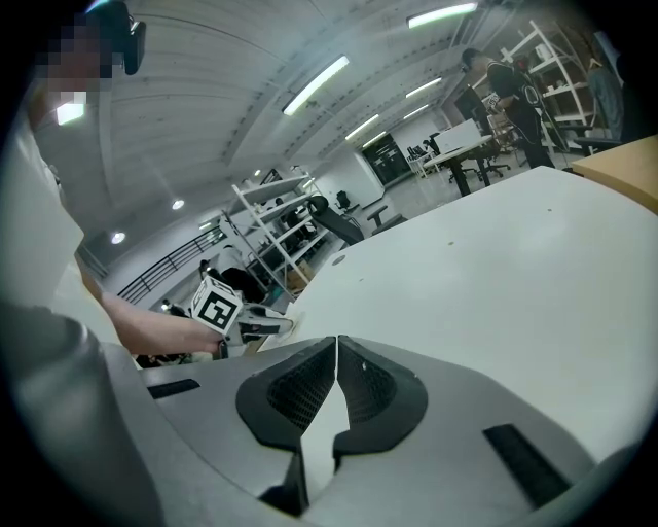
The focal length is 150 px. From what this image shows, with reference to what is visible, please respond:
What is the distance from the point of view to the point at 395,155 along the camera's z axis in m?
4.87

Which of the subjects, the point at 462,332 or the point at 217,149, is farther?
the point at 217,149

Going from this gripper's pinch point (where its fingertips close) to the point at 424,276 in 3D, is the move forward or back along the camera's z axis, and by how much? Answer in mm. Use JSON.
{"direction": "forward", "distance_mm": 127}

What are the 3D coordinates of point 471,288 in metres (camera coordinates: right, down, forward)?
(0.169, 0.033, 0.157)

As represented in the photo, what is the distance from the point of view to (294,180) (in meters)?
2.85

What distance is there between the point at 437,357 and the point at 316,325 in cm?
23.1

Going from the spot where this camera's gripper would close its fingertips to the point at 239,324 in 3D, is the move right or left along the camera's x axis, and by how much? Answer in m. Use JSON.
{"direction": "left", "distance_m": 0.168}

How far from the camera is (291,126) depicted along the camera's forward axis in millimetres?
2565

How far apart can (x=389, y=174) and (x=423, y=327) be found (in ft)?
21.12

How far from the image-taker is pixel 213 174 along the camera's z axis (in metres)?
2.31

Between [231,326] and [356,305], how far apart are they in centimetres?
22.8

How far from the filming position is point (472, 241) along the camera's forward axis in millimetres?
215

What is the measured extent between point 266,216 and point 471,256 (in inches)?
92.97

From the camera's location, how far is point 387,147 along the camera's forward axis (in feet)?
15.77

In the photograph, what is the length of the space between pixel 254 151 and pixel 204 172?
110.7 centimetres

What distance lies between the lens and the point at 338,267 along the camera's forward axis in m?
0.50

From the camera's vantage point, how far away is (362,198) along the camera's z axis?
5240 mm

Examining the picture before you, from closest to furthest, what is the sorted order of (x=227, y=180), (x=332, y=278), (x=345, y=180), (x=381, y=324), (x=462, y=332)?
(x=462, y=332) → (x=381, y=324) → (x=332, y=278) → (x=227, y=180) → (x=345, y=180)

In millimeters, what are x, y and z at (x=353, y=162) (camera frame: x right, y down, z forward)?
(572, -3420, 4766)

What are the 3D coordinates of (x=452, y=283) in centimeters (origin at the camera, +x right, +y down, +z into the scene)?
(15.9, 2.9, 18.3)

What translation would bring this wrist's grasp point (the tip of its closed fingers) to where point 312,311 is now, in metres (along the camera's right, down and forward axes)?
(-0.052, 0.066, 0.258)

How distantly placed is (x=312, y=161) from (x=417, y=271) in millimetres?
5474

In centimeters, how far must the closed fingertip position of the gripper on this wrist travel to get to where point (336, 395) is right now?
11.6

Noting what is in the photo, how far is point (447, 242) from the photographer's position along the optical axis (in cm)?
25.7

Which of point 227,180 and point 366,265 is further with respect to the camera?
point 227,180

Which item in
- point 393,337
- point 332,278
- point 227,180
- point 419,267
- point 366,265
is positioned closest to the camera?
point 393,337

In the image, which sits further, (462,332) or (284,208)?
(284,208)
